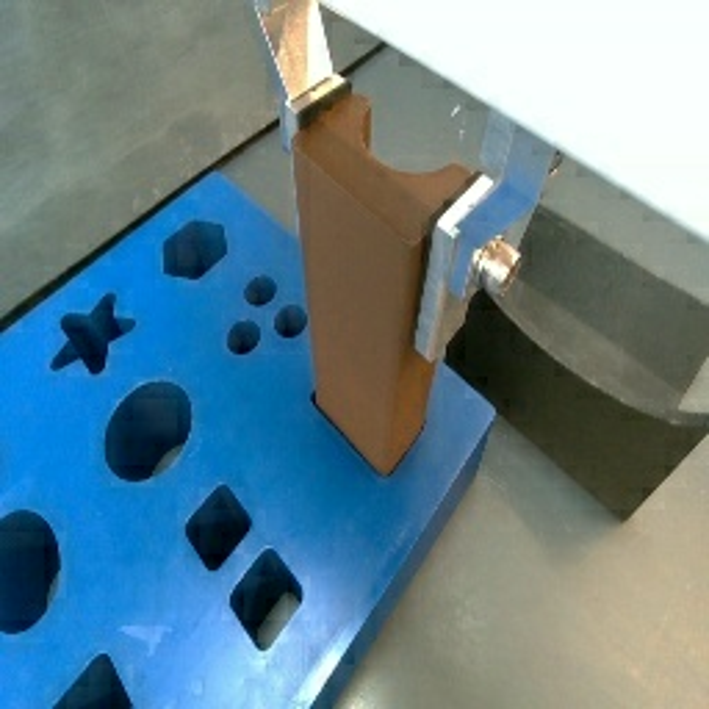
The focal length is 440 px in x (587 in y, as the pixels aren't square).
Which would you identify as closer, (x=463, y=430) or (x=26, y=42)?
(x=463, y=430)

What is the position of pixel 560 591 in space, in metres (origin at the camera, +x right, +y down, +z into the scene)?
(0.105, 0.086, 0.210)

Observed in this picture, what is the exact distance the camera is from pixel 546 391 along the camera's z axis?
222 millimetres

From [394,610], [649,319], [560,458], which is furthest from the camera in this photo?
[649,319]

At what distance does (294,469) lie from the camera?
0.19m

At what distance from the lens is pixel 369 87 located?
17.43 inches

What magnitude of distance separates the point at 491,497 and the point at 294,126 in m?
0.18

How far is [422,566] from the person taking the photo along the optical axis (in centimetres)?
21.9

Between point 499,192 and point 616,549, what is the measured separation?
18.5 cm

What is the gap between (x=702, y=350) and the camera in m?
0.25

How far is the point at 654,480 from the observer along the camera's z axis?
7.85 inches

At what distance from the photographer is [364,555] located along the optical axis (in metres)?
0.17

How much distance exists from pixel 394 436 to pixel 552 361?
0.304ft

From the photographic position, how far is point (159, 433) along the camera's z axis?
0.24 meters

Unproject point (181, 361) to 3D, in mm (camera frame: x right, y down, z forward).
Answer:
(-86, 1, 226)

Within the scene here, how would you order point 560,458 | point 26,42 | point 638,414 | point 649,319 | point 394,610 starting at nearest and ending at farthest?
1. point 638,414
2. point 394,610
3. point 560,458
4. point 649,319
5. point 26,42

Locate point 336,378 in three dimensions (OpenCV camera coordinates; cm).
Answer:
(-0.4, 0.6, 17.8)

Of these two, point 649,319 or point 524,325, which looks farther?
point 649,319

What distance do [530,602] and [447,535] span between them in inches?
1.76

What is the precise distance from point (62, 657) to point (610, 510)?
256 mm

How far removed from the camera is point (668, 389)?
25.2 centimetres

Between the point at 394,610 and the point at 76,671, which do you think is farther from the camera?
the point at 394,610

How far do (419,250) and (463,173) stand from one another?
24 mm
